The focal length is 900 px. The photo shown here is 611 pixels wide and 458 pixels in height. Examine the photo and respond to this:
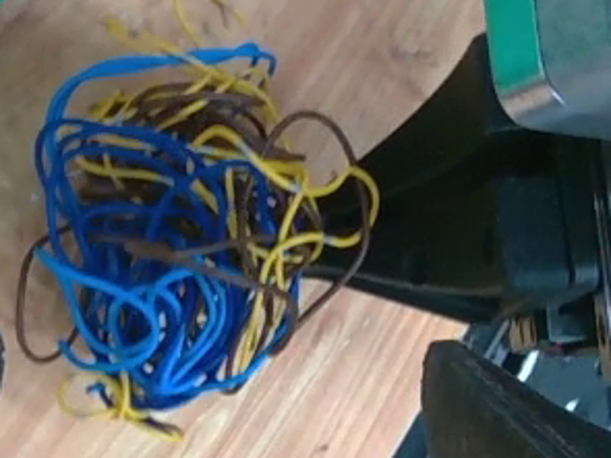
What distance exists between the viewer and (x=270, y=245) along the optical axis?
8.17 inches

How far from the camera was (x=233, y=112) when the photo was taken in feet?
0.70

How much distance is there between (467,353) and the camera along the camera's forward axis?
0.436 ft

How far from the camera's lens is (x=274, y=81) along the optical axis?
0.28 m

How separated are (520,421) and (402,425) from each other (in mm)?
230

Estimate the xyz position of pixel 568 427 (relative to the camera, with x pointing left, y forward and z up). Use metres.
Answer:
(-0.030, 0.105, -0.023)

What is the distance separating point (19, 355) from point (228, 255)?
0.07 metres

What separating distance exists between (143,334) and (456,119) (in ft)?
0.29

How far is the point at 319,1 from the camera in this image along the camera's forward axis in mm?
291

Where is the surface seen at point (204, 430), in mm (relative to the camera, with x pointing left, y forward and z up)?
(32, 277, -63)

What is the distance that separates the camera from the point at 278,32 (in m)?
0.28

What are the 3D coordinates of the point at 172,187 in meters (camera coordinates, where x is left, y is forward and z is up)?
(0.030, 0.202, 0.009)

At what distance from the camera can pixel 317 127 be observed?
0.29 m

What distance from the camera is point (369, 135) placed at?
30.8cm

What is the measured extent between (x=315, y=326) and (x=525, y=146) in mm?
134

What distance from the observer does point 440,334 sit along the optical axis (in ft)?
1.11

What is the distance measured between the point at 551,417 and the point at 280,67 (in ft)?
0.64

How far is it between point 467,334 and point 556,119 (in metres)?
0.23
